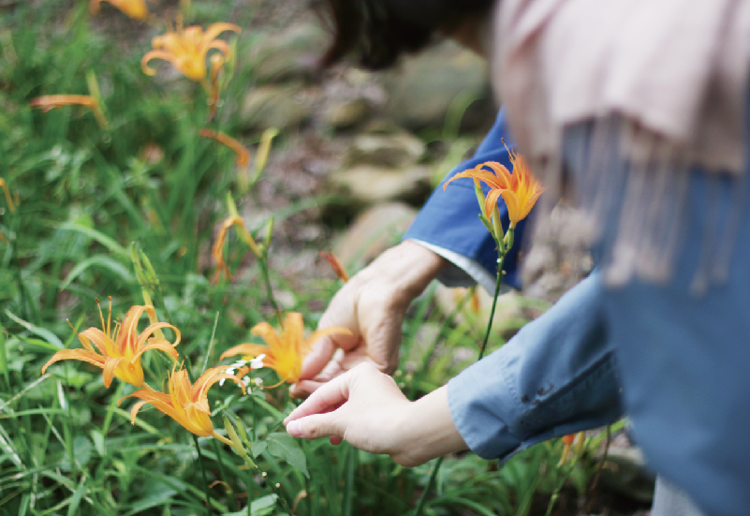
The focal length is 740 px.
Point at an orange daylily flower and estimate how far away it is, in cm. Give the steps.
Location: (120, 346)
Endpoints: (42, 367), (179, 331)
Size in pixels = √((179 − 42)² + (367 − 331)²) = 142 px
True size ≈ 12.0 cm
Depth = focal length × true size ÷ size in pixels = 740 × 12.0 ÷ 142 = 62.5 cm
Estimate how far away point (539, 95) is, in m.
0.435
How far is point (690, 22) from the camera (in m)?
0.393
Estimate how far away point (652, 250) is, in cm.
40.5
